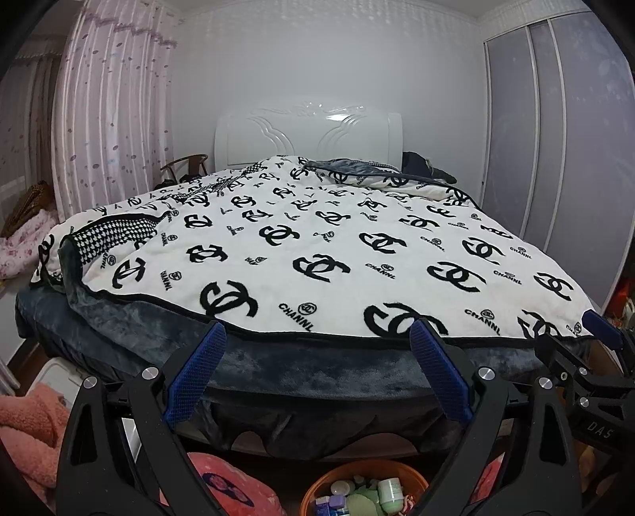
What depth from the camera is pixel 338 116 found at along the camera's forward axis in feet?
6.439

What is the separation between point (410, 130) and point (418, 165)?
415 millimetres

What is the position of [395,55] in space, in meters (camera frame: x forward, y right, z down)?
(1.705, 0.746, -1.996)

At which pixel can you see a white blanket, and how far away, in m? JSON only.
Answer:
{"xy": [317, 246], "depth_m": 0.543}

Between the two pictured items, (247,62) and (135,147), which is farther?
(247,62)

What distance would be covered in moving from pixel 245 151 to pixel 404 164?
4.872 feet

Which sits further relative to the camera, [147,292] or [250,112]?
[250,112]

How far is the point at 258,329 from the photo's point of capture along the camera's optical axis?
31.2 centimetres

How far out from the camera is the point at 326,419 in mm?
274

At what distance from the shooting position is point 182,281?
1.293 feet

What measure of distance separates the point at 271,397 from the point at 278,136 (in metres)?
2.202

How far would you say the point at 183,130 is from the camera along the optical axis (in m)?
2.039

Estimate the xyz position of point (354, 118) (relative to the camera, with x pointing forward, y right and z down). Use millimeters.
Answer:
(1953, 320, -1270)

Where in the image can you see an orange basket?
(317,488)

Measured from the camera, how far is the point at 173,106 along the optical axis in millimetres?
1890

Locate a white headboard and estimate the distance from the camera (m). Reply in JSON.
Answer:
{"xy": [310, 131], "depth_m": 2.001}

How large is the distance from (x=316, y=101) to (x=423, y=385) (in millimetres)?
2361

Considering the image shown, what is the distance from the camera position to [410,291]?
0.390 m

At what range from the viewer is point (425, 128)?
202.5 cm

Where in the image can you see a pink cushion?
(230, 484)

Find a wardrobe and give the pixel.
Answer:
[556,139]

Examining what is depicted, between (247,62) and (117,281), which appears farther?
(247,62)

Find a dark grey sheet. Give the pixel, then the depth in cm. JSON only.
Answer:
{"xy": [317, 369], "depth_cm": 27.2}
